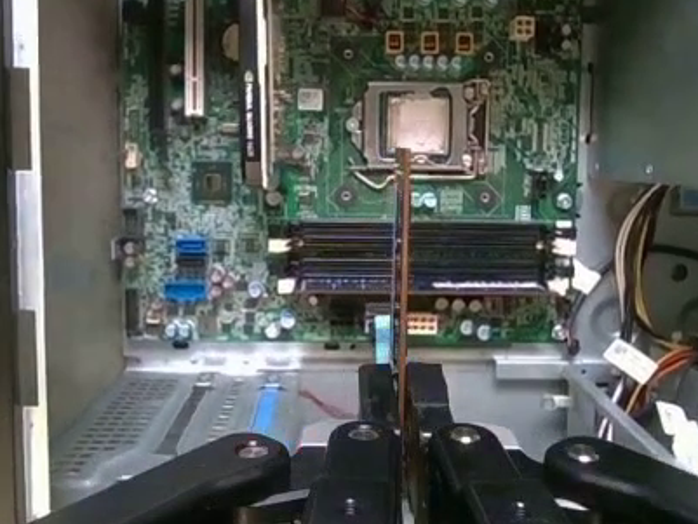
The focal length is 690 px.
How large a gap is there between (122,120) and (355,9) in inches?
5.41

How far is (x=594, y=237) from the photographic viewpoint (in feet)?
1.264

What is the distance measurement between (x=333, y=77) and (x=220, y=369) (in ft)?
0.571

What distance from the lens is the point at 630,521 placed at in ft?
0.345

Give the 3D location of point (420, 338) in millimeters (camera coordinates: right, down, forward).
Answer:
(39, 41, 381)

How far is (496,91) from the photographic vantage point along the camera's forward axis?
0.363m

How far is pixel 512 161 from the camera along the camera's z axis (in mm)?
369

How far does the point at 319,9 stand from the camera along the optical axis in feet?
1.161

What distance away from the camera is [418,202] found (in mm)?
365

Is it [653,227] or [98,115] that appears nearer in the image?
[98,115]

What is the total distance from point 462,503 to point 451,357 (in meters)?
0.298

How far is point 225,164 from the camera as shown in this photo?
0.366 metres

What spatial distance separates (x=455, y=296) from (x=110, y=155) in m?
0.195

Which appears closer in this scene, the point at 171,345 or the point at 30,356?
the point at 30,356

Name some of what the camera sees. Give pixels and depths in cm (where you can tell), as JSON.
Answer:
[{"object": "processor socket", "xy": [422, 122], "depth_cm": 36.0}, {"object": "thin strip", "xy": [402, 258]}]

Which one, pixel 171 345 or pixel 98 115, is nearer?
pixel 98 115

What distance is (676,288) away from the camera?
0.392 metres

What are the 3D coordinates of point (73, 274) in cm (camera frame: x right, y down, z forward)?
(-12.3, 0.5, 30.8)
